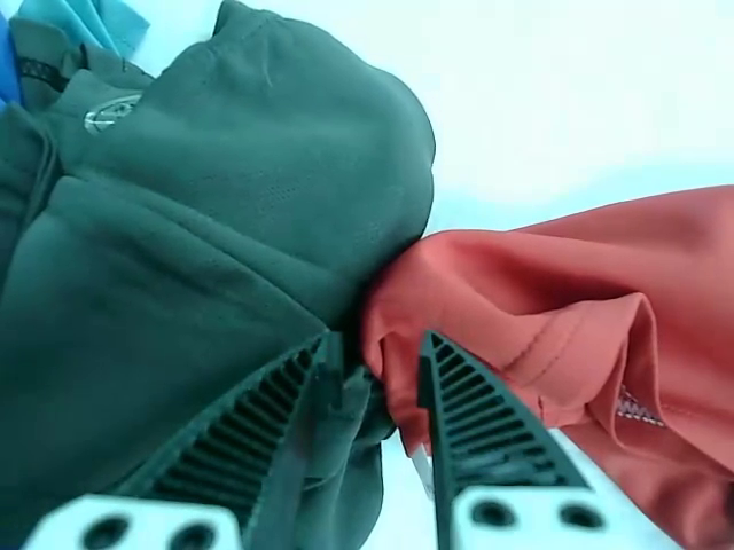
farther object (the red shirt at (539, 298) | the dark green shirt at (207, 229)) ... the red shirt
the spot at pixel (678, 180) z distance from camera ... 19 centimeters
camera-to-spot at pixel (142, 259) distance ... 13 centimeters
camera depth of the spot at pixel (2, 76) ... 17 centimeters
